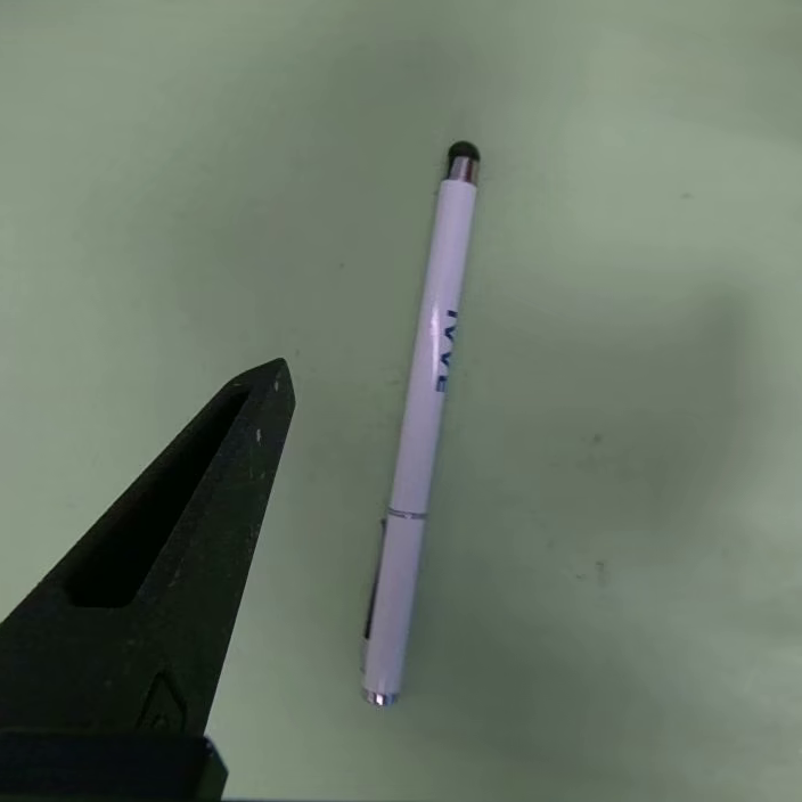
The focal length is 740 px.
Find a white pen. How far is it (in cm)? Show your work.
Position in the image: (394, 582)
Edge pixels: (375, 704), (462, 141)
Size in the image = sqrt((462 - 375)**2 + (704 - 141)**2) = 570 px
Physical size ~ 14.7 cm
Distance = focal length * physical size / size in the image = 740 * 14.7 / 570 = 19.1 cm
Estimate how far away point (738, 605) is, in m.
0.19
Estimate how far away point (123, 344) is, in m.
0.20
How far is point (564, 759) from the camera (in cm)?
18.8
